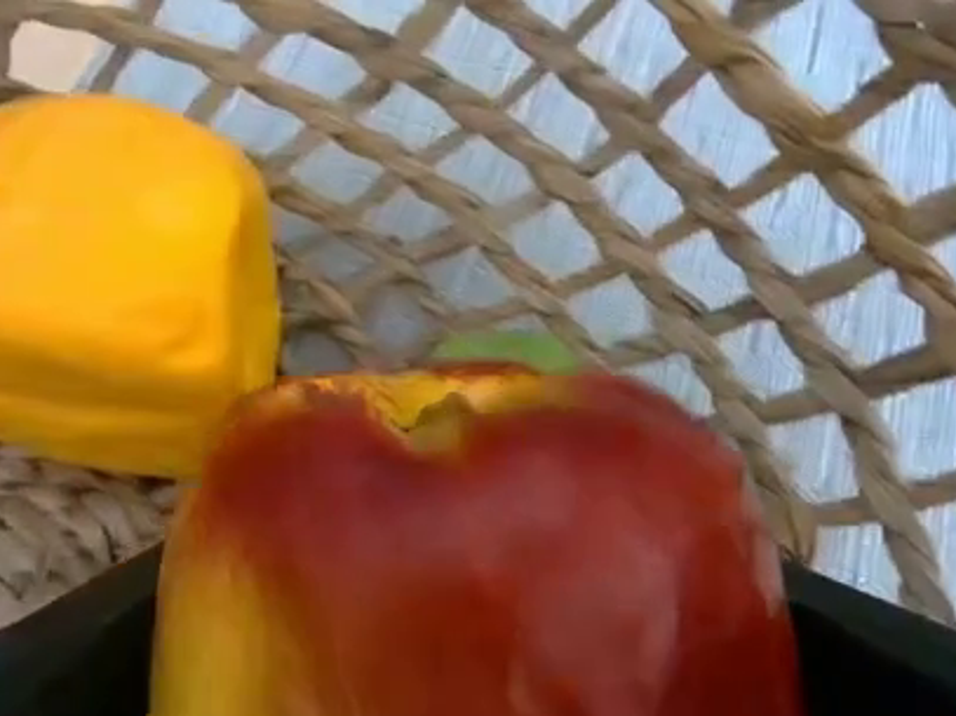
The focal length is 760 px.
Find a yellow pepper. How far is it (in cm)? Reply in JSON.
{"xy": [73, 266], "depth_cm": 13.4}
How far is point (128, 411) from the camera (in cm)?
15.0
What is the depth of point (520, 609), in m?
0.061
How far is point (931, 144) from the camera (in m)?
0.238
